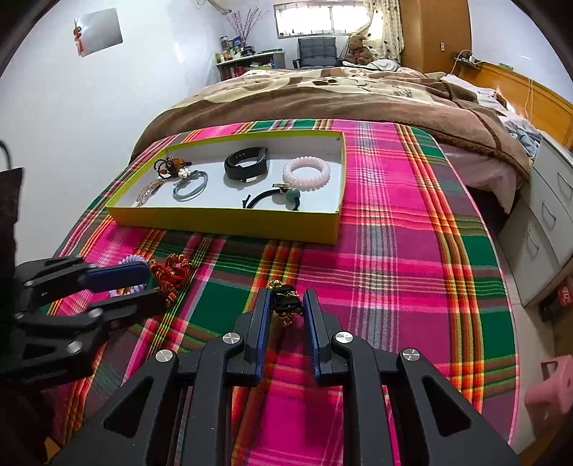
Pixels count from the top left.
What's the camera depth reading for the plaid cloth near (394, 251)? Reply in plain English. I'd estimate 15.6 centimeters.
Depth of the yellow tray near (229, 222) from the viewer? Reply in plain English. Somewhere near 17.5 centimeters.
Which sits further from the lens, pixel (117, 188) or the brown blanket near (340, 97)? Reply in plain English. Looks like the brown blanket near (340, 97).
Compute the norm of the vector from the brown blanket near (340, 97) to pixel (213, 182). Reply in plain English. 68.2 centimeters or so.
